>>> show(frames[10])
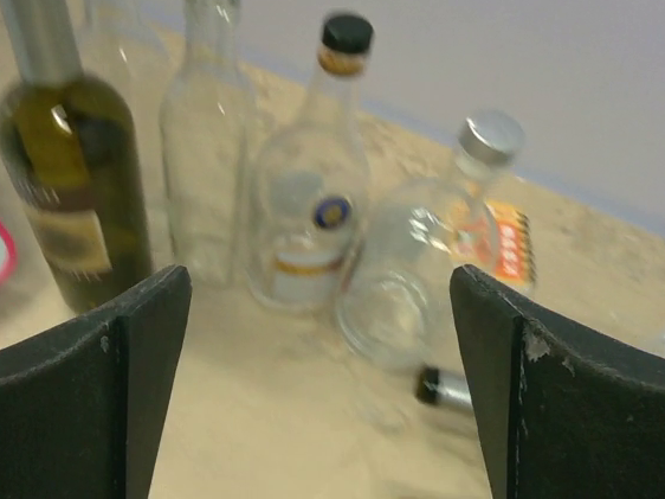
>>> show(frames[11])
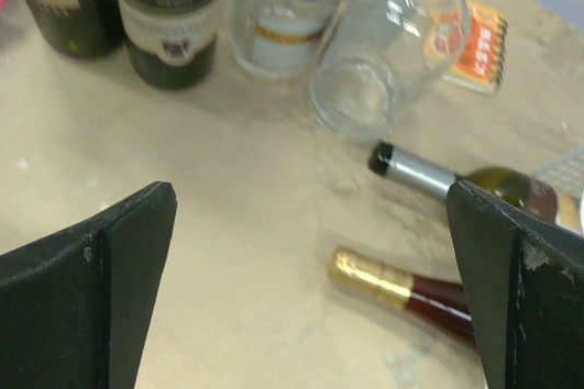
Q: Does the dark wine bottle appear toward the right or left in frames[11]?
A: Right.
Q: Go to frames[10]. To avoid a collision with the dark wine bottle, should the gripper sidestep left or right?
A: Right.
